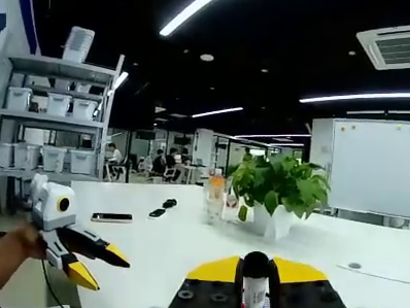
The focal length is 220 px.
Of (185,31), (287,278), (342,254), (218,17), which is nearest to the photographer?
(287,278)

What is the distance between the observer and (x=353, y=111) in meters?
4.081

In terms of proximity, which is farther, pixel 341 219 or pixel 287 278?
pixel 341 219

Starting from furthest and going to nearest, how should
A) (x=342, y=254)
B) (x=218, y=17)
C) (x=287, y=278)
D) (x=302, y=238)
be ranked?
(x=218, y=17) → (x=302, y=238) → (x=342, y=254) → (x=287, y=278)

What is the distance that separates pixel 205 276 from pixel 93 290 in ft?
0.810

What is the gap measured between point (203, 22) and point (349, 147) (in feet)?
7.627

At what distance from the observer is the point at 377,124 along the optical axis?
3.364ft

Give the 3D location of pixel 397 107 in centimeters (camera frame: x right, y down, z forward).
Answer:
(390.0, -103.8, 309.3)

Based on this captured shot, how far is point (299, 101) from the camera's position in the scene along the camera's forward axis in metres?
4.448

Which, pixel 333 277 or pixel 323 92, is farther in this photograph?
pixel 323 92

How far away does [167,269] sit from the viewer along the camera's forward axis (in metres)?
0.441

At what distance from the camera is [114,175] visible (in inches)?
184.67

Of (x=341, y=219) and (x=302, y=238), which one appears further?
(x=341, y=219)

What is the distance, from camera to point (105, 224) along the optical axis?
0.679 meters

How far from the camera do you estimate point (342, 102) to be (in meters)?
3.838

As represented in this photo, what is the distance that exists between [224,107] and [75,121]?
161.23 inches

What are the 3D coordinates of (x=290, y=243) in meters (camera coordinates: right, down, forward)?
(0.282, 0.307, 0.651)

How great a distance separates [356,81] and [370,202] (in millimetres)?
2776

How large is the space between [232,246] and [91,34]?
2.637 meters

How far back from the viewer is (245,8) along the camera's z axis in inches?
80.72

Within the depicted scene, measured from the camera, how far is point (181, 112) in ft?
18.561

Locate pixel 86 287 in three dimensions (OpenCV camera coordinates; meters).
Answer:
(-0.175, 0.176, 0.228)

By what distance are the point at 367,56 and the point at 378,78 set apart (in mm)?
657
